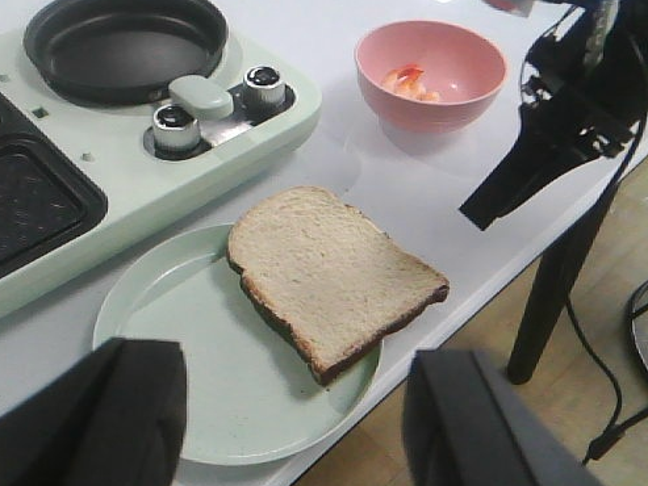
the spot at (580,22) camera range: 36 centimetres
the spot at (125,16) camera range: 60 centimetres
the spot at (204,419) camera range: 39 centimetres
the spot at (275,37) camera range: 69 centimetres
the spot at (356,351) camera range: 40 centimetres
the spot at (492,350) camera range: 138 centimetres
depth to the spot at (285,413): 40 centimetres
